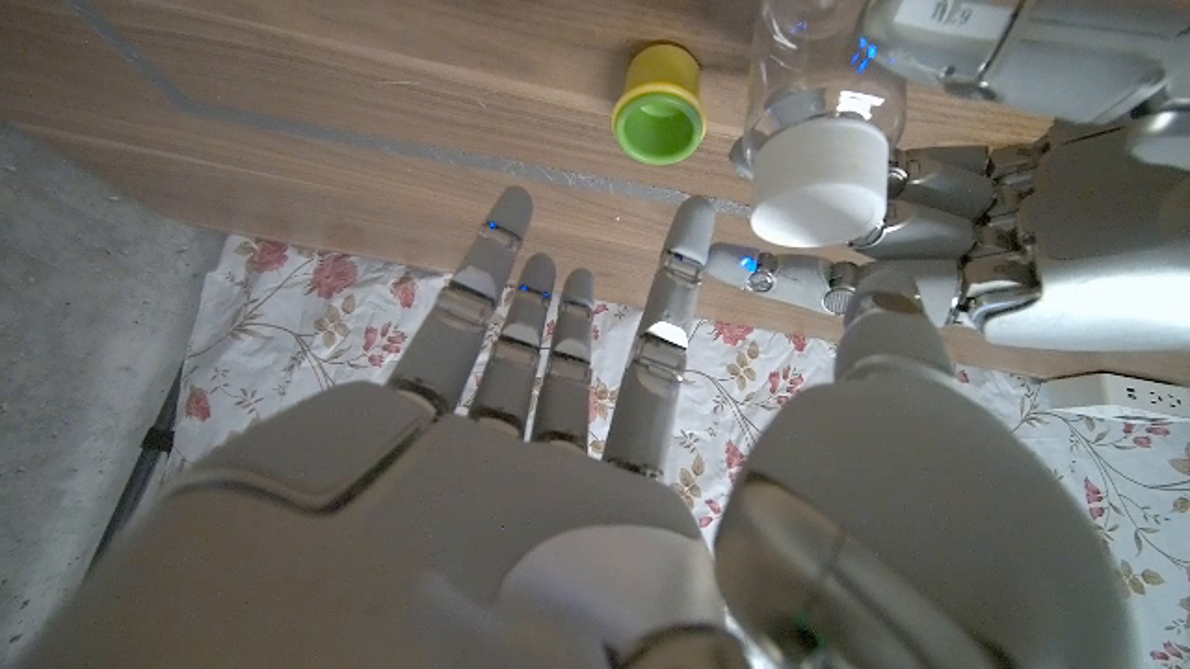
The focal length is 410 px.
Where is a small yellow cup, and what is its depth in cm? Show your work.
Location: (659, 127)
Edges: (616, 104), (701, 104)
Apparent size = 701 - 616 = 85 px
Real size ≈ 4.6 cm
Distance = focal length · real size / apparent size = 410 · 4.6 / 85 = 22.2 cm
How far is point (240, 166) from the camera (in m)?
0.40
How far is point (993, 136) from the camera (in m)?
0.26
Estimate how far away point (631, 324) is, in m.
0.60
